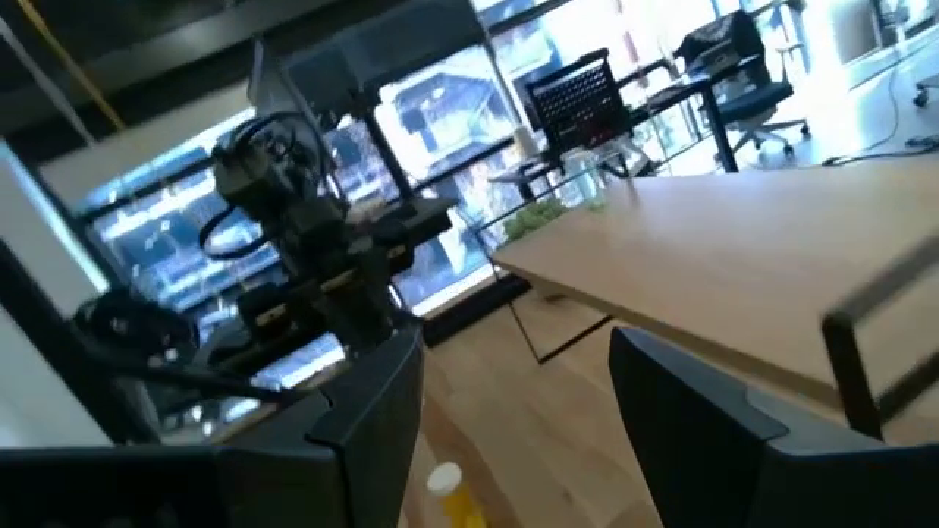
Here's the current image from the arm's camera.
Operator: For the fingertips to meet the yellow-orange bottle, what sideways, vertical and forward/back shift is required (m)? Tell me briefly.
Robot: 0.034 m left, 0.223 m down and 0.174 m forward to reach the yellow-orange bottle.
